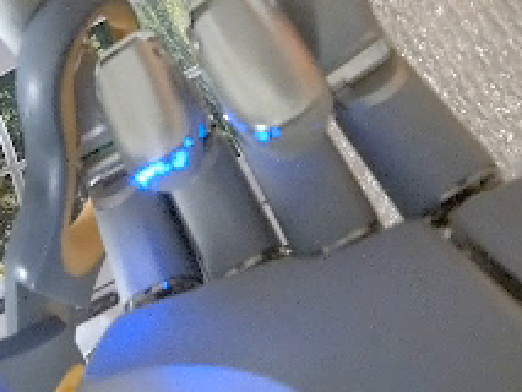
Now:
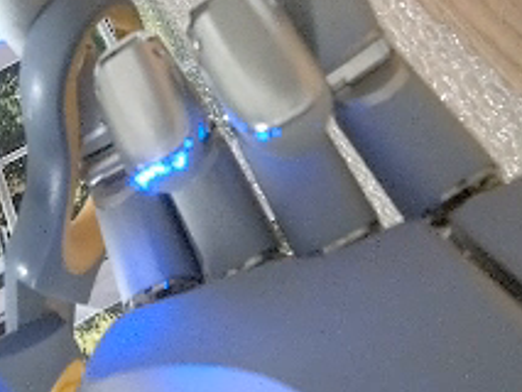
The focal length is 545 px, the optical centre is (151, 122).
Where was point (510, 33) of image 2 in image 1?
out of view
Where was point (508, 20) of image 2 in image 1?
out of view
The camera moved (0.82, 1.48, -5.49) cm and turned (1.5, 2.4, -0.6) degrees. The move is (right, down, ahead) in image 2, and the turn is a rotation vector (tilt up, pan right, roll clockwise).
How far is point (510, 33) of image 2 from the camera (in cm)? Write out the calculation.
Same point in image 1: out of view, so can't triangulate
Depth by eye ≈ 21.7 cm
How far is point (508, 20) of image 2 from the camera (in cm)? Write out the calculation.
Same point in image 1: out of view, so can't triangulate
Depth by eye ≈ 21.5 cm
